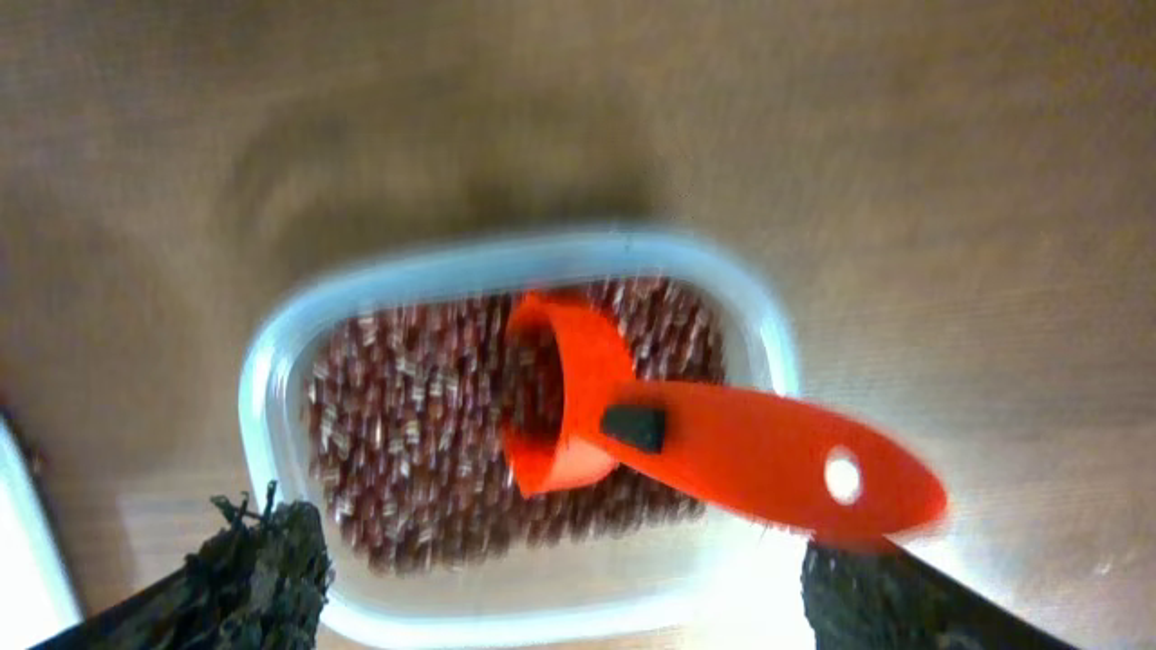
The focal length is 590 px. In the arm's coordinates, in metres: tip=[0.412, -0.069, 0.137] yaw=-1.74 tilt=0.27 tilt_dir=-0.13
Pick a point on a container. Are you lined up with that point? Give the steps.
Container: pixel (288, 390)
Where the gripper would land: (578, 351)
Offset right in the image ~ -0.085 m
Offset up in the image ~ 0.003 m
Image right, in the arm's axes = (cos(yaw), sin(yaw)) = (cos(-1.74), sin(-1.74)) = (-0.168, -0.986)
Image up, in the arm's axes = (-sin(yaw), cos(yaw)) = (0.986, -0.168)
Move = offset right * image right + offset up * image up = -0.085 * (-0.168, -0.986) + 0.003 * (0.986, -0.168) = (0.017, 0.083) m
Target = tip + move = (0.412, -0.069) + (0.017, 0.083) = (0.429, 0.014) m
Distance to move = sqrt(0.017**2 + 0.083**2) = 0.085 m
Lined up (within 0.02 m)? 0.085 >= 0.02, so no
